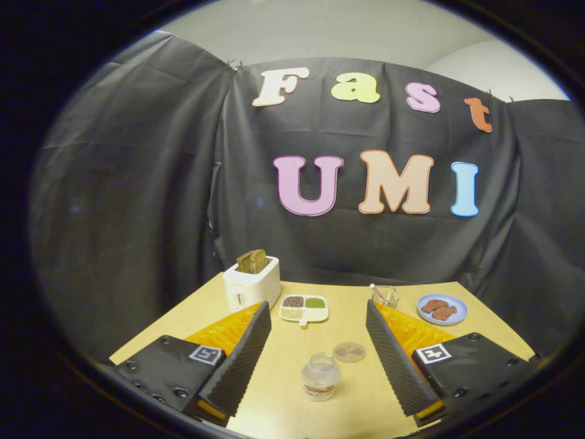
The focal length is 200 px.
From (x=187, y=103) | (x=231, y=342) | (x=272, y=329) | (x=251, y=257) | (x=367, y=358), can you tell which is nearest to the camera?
(x=231, y=342)

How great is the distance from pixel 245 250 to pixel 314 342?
60.4 cm

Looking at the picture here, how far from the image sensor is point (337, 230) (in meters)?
0.853

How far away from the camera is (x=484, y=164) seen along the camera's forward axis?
634 millimetres

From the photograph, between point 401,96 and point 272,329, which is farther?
point 401,96

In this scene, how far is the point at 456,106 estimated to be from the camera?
0.630 m

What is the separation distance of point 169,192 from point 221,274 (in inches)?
18.77

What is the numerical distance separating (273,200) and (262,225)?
0.144 meters

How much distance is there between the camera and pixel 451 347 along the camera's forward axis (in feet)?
0.157

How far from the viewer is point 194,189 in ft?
2.775

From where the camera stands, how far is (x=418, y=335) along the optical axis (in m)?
0.074

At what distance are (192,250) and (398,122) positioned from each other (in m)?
1.180

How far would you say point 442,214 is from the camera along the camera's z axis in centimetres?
72.9

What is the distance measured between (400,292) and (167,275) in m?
0.997

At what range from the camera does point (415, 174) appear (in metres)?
0.738

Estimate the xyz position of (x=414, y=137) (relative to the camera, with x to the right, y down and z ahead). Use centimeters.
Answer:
(54.1, -44.9, 72.3)

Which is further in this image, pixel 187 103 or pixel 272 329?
pixel 187 103

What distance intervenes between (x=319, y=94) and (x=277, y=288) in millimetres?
999

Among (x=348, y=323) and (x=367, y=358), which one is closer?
(x=367, y=358)

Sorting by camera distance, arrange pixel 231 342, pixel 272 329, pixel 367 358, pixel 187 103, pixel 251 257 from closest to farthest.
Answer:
pixel 231 342, pixel 367 358, pixel 272 329, pixel 251 257, pixel 187 103

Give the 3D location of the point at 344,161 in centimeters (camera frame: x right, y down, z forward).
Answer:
(21.7, -28.8, 80.9)

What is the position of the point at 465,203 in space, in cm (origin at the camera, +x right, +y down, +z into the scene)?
(82.0, -10.3, 69.1)

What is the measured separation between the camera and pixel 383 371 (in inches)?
11.11
